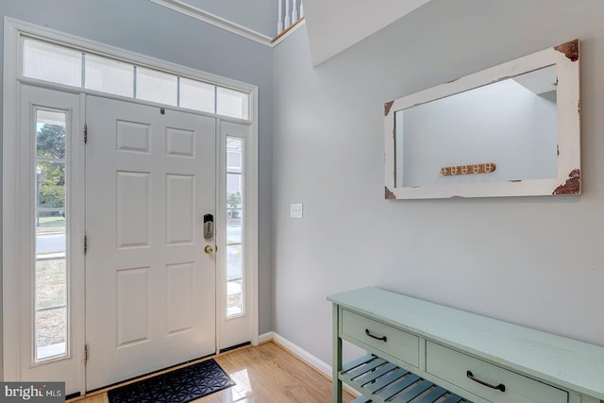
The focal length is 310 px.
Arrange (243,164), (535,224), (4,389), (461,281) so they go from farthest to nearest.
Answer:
(243,164)
(4,389)
(461,281)
(535,224)

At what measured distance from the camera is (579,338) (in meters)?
1.13

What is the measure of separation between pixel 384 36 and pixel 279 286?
6.82 feet

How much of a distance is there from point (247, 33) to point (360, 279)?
223 cm

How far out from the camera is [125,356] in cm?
214

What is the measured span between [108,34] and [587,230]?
9.16 ft

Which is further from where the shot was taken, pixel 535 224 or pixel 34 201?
pixel 34 201

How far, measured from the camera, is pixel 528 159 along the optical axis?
1237 millimetres

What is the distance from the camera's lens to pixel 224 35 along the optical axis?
255cm

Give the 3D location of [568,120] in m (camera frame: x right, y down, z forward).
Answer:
(0.98, -0.30, 1.13)

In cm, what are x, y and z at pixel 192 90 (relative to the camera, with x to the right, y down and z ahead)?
(-88, -89, 245)

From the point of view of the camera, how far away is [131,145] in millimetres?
2152

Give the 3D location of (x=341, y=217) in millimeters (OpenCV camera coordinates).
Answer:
(269, 110, 2111)

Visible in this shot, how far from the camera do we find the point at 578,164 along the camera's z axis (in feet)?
3.63

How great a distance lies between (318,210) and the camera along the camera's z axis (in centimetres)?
230

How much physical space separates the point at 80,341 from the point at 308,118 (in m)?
2.18

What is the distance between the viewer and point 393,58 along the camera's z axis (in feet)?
5.83

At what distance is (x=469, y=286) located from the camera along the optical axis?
1438 millimetres

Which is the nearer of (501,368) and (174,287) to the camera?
(501,368)

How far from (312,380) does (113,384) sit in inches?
53.2

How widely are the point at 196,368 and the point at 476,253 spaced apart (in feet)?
6.87

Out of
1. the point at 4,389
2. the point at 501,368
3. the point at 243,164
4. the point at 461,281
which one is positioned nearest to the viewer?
the point at 501,368
